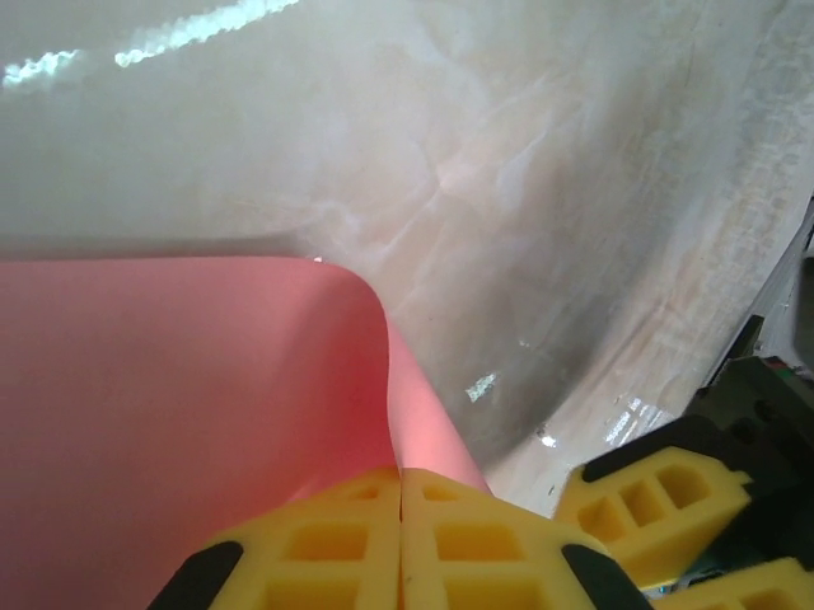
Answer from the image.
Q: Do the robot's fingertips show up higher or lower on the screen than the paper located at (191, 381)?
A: lower
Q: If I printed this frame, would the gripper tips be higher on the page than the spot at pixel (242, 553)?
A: yes
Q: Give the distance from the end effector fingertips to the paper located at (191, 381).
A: 1.7 inches
